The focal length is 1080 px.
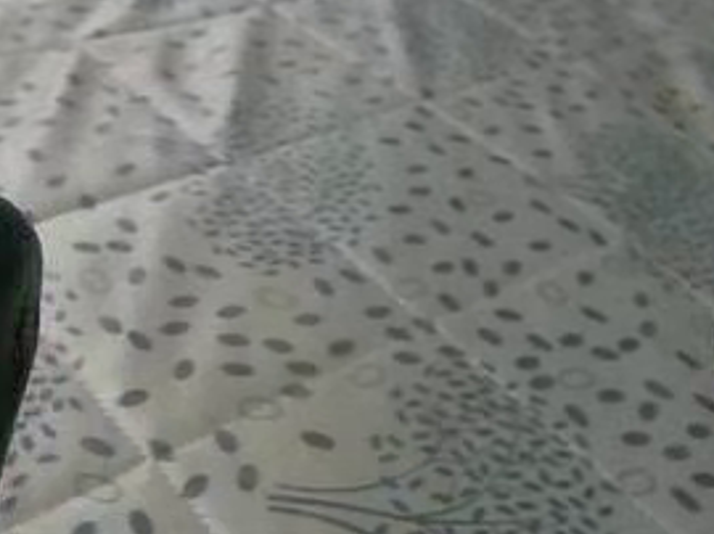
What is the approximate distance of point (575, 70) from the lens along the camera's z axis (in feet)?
1.618

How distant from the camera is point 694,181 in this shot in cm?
43.5

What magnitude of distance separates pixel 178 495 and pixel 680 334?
17.4cm

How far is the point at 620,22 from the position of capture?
1.799 feet

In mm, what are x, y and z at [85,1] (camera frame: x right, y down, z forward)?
(-119, -117, 464)

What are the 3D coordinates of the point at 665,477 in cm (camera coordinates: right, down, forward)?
(8.4, 5.7, 30.3)

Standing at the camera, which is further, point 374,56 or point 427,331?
point 374,56

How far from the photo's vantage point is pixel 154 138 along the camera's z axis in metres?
0.389

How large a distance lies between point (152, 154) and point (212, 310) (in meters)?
0.085

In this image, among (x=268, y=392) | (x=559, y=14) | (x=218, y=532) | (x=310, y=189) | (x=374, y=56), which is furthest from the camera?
(x=559, y=14)

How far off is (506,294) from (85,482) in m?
0.150

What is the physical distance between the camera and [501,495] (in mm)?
287

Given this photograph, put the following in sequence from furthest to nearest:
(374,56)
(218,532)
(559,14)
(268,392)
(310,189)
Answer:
1. (559,14)
2. (374,56)
3. (310,189)
4. (268,392)
5. (218,532)

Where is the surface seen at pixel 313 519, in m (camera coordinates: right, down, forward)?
(-0.011, 0.062, 0.270)

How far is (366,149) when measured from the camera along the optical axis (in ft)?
1.335

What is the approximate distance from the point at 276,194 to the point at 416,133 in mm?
76

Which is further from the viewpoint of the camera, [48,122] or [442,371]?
[48,122]

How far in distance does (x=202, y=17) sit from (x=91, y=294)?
0.193 m

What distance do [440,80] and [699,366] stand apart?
0.584ft

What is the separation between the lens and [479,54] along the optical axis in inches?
19.20

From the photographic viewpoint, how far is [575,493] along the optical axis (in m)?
0.292

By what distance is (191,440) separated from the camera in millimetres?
282

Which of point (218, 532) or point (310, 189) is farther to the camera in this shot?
point (310, 189)
